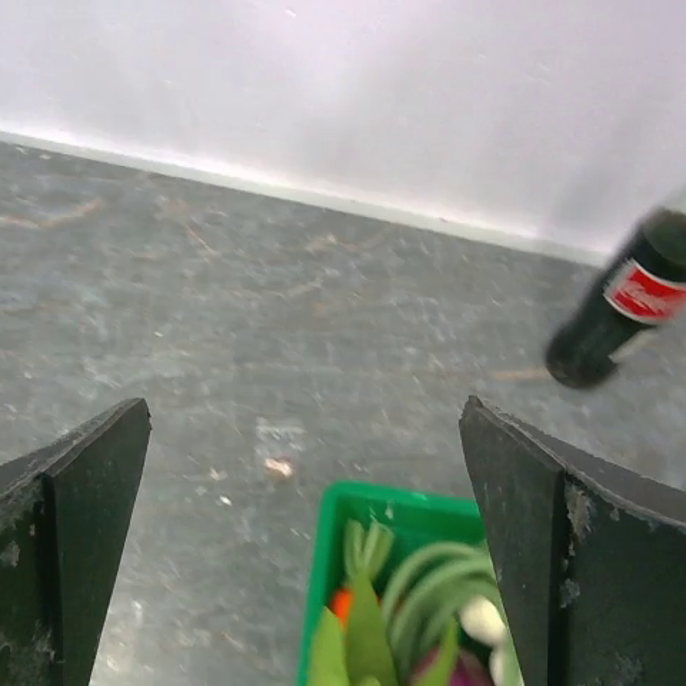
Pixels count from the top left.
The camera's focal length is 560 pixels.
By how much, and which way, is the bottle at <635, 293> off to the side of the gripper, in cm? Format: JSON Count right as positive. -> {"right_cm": 24.5}
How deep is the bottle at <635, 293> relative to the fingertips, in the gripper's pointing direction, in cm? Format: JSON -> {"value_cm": 20.5}
